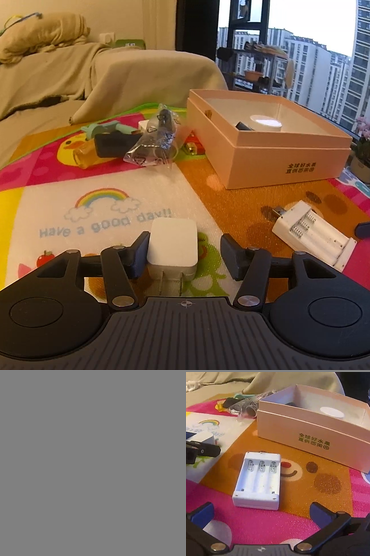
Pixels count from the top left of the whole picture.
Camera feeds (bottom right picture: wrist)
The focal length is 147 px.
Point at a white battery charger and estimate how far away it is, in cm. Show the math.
Location: (258, 480)
Opposite edges: (237, 478), (280, 482)
Span in pixels = √((280 − 237)² + (482 − 478)²) = 43 px
True span ≈ 4.8 cm
Depth = focal length × true span ÷ span in pixels = 147 × 4.8 ÷ 43 = 16.4 cm
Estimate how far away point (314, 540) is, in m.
0.060
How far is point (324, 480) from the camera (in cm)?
18.4
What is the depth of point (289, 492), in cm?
17.2
